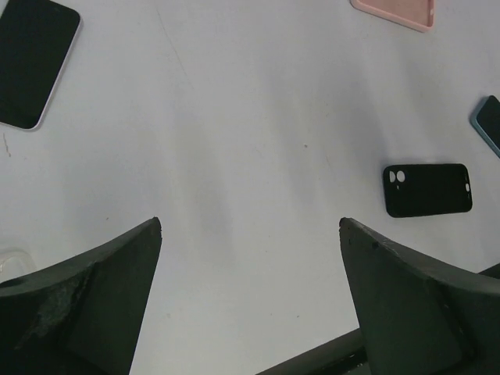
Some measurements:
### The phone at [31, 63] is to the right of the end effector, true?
no

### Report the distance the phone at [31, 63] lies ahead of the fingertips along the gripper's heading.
22.7cm

